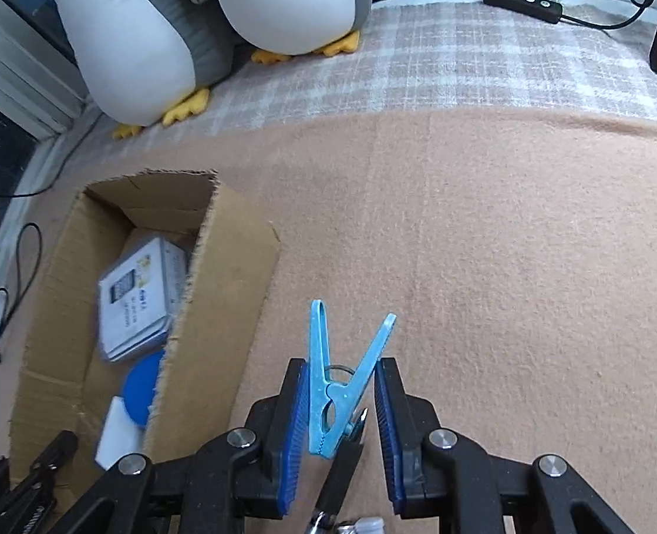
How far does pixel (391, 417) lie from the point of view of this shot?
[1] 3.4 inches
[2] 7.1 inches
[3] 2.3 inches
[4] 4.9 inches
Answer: [1] 3.4 inches
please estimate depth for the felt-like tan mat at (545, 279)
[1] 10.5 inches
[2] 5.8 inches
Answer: [2] 5.8 inches
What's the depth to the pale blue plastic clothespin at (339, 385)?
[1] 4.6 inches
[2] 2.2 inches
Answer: [1] 4.6 inches
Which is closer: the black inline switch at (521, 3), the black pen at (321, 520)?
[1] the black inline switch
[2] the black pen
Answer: [2] the black pen
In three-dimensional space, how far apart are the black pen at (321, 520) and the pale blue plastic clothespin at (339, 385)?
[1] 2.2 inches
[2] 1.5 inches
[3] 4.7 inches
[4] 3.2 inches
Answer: [4] 3.2 inches
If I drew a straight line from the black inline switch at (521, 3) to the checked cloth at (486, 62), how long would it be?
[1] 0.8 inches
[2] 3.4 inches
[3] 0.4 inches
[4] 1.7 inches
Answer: [2] 3.4 inches
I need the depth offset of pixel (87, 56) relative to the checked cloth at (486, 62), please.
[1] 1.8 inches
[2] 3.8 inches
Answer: [1] 1.8 inches
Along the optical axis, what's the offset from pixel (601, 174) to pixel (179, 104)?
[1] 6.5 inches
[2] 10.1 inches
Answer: [1] 6.5 inches
